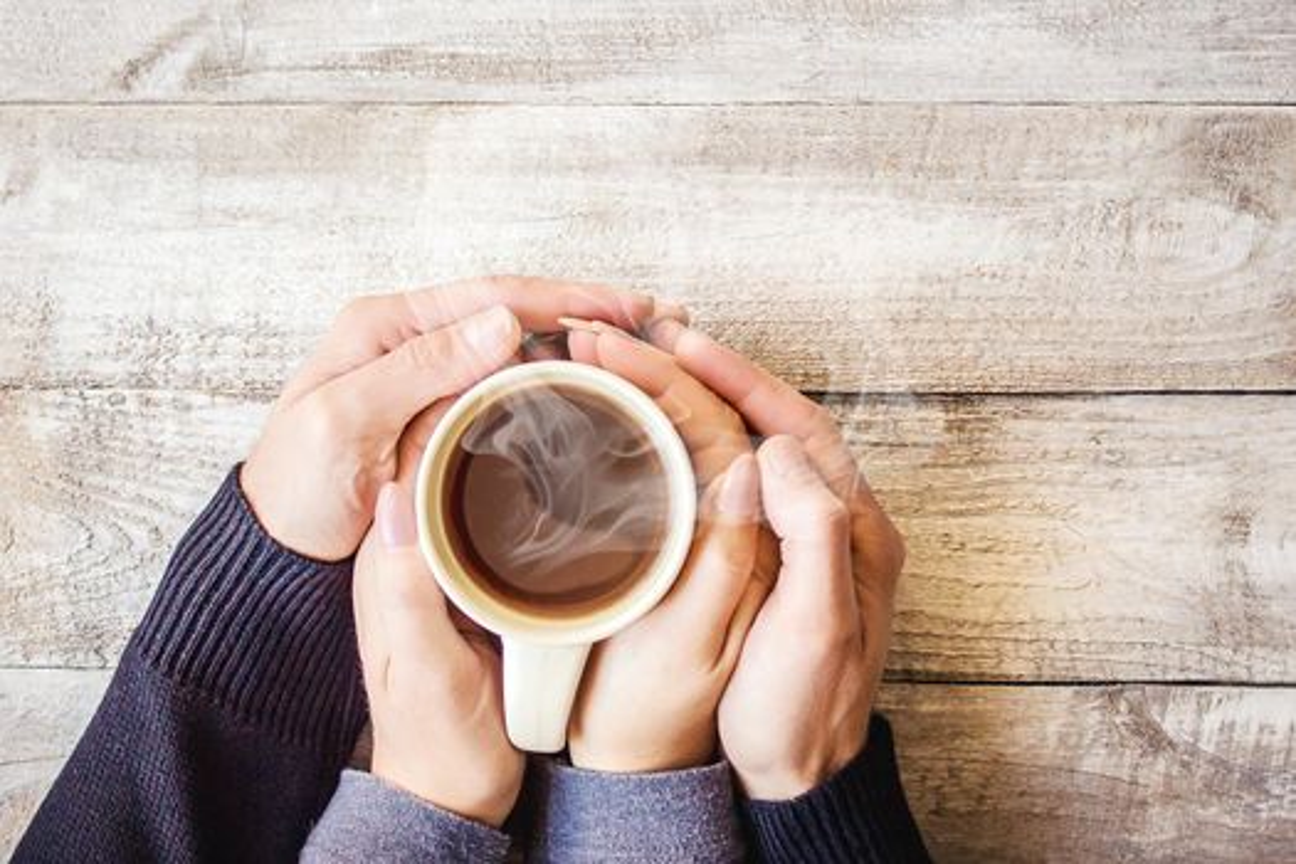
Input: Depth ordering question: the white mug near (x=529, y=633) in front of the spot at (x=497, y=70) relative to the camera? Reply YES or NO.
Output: YES
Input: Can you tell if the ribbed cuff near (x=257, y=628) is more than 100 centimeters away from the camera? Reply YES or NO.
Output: NO
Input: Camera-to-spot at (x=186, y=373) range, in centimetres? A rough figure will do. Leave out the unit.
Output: 72
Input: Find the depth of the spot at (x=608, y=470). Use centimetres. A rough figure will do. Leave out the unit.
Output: 66
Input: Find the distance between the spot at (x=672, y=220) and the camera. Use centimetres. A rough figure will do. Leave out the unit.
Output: 72
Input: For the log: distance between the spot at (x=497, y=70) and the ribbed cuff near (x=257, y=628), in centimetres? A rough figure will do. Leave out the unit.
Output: 21
